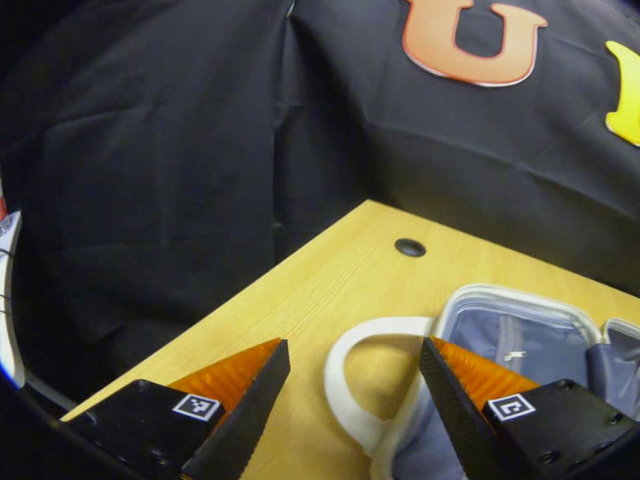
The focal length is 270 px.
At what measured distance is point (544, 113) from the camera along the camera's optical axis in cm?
28.0

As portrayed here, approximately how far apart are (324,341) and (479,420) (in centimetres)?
17.7

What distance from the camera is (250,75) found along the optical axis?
419mm

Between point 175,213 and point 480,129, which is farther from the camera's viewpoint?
point 175,213

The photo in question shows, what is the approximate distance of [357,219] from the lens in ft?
1.457

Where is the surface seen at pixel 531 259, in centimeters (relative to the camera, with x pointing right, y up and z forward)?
(40.4, -4.6, 38.5)

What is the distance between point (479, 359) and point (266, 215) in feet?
1.739

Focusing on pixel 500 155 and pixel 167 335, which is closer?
pixel 500 155

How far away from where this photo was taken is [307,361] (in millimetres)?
201

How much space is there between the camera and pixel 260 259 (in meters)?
0.614

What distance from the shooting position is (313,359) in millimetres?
204

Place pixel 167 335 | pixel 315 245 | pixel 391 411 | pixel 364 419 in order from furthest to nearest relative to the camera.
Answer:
pixel 167 335 → pixel 315 245 → pixel 391 411 → pixel 364 419

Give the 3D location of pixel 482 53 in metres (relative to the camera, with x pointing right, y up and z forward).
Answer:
(0.271, 0.387, 0.287)

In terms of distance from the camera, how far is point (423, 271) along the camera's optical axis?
32.9 cm

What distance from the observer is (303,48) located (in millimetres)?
423

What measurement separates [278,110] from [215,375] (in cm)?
54.0

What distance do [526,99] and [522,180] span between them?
0.178 m

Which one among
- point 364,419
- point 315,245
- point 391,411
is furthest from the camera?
point 315,245

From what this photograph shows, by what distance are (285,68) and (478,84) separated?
390 millimetres

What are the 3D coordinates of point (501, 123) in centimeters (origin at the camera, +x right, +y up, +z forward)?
(31.2, 23.9, 34.0)

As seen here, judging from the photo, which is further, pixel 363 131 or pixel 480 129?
pixel 363 131

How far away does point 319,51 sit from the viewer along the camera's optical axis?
1.377 ft

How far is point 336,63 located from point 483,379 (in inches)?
23.36
